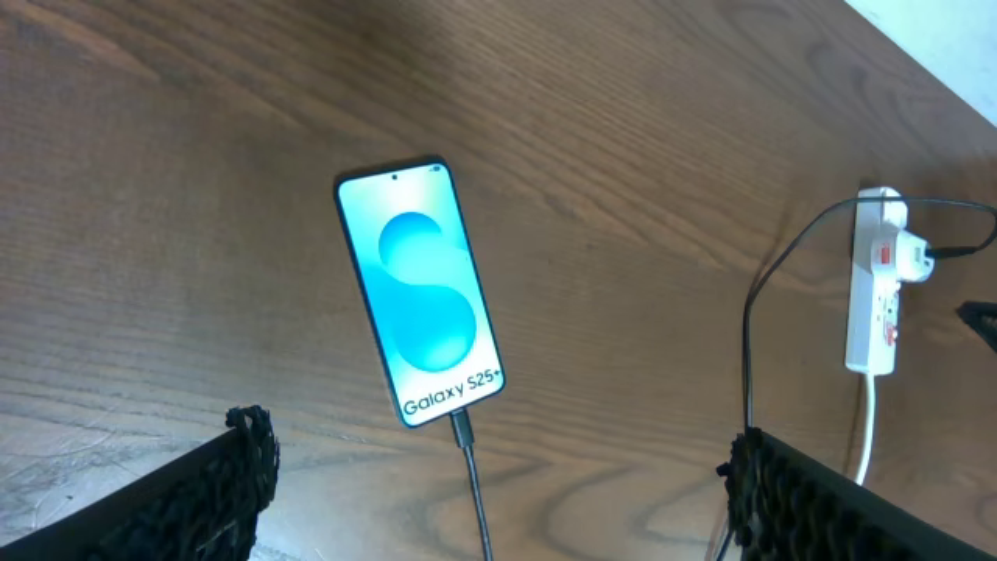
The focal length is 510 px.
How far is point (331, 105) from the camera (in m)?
0.30
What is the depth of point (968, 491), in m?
0.67
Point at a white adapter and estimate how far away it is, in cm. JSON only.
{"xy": [891, 262], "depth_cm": 51.1}
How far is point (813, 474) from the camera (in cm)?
7.5
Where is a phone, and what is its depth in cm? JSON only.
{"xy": [396, 197], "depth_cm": 30.9}
